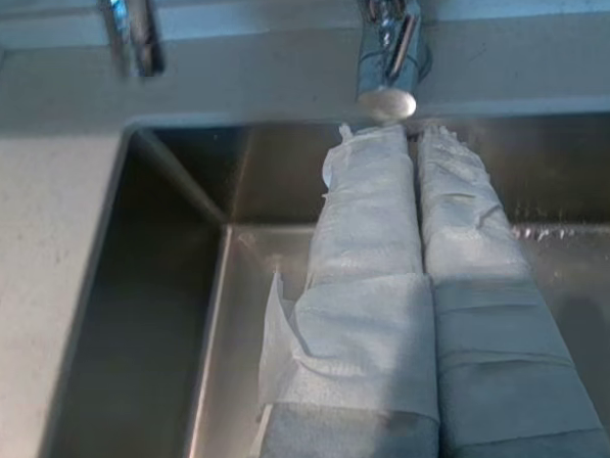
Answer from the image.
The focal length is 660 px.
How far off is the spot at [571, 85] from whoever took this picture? Estimated at 51.4 cm.
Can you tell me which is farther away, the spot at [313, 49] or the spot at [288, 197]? The spot at [288, 197], I'd say.
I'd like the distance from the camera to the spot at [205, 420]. The camera is 70.8 cm from the spot at [205, 420].
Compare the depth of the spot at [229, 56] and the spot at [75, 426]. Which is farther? The spot at [229, 56] sits farther back.
